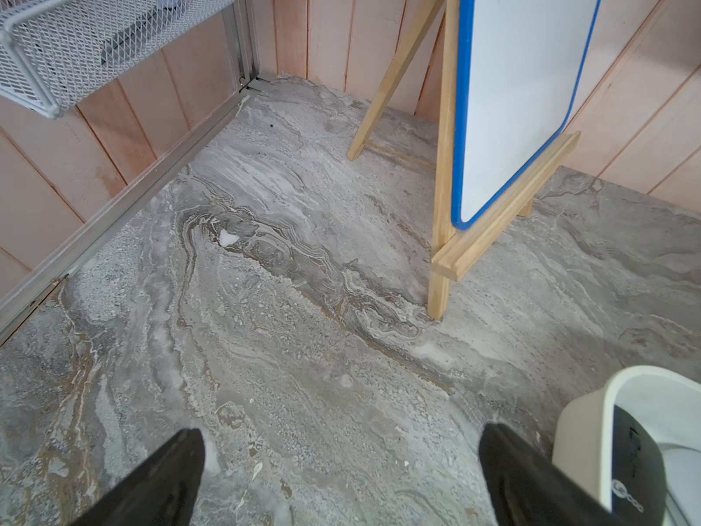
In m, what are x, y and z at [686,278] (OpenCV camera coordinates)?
(0.370, 0.016, 0.335)

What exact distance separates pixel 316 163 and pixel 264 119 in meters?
0.106

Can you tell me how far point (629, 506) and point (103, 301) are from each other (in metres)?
0.415

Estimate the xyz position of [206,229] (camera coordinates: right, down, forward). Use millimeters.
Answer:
(-149, -32, 301)

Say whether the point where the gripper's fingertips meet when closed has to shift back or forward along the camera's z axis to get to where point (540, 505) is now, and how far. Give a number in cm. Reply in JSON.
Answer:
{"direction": "back", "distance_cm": 2.6}

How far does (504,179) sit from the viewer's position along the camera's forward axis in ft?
0.822

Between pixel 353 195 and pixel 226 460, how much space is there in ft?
0.873

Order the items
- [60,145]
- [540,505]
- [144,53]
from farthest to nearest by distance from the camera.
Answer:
[60,145]
[144,53]
[540,505]

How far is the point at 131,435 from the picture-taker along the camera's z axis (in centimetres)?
20.5

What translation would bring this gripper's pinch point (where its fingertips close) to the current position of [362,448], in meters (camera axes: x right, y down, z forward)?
(0.012, 0.077, 0.123)

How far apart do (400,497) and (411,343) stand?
106mm

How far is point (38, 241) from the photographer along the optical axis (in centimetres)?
29.4

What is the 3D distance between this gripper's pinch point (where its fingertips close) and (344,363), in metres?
0.156

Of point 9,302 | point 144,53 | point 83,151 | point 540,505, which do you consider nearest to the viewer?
point 540,505

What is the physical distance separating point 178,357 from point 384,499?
18.6 cm

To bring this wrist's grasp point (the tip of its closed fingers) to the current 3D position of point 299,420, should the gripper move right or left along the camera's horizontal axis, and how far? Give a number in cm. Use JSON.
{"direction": "left", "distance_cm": 3.7}

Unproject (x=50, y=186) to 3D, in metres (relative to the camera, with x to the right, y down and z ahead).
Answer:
(-0.308, -0.074, 0.294)

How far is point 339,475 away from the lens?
0.207 m

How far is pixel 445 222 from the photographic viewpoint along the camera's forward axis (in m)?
0.217

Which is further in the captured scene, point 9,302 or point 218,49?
point 218,49

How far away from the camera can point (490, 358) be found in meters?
0.264

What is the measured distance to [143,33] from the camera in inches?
8.93

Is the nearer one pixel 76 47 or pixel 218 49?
pixel 76 47

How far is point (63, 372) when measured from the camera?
0.220 metres

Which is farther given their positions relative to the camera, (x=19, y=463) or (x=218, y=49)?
(x=218, y=49)

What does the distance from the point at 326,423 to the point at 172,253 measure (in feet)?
0.681

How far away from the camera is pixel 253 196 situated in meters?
0.332
